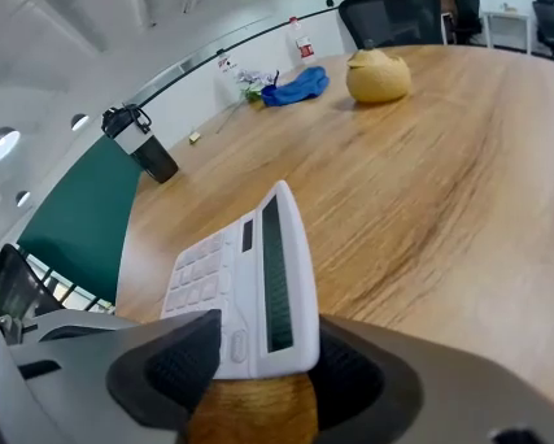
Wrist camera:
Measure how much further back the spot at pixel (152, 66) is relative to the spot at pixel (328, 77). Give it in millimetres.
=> 3068 mm
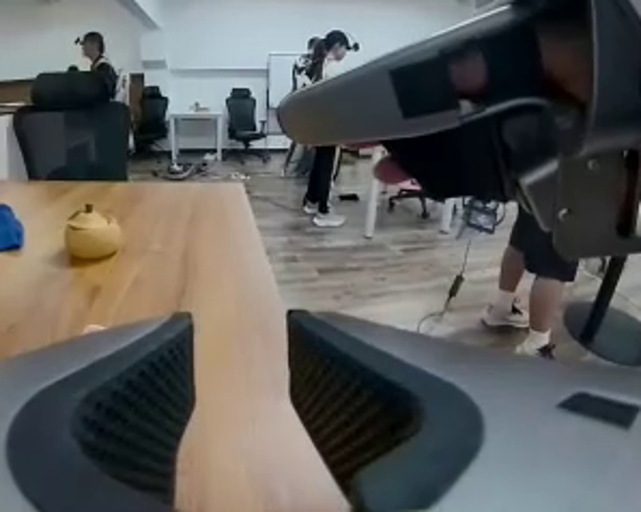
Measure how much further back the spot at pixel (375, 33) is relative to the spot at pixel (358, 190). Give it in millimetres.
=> 854 mm
